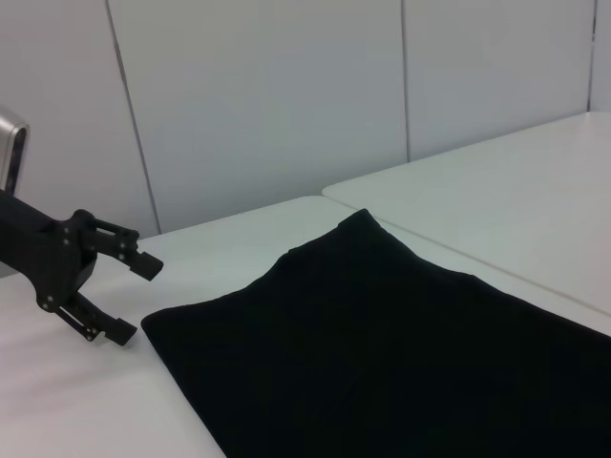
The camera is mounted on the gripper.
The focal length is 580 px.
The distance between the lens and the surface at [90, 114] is 707 mm.
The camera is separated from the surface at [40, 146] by 696 mm.
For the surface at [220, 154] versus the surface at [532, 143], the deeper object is the surface at [532, 143].
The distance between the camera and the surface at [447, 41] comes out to 892 mm.
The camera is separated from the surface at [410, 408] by 363 mm.
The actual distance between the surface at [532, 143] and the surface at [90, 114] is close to 661 mm.
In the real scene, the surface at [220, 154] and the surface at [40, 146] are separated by 220 mm, point to point.
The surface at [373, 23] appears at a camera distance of 827 mm.
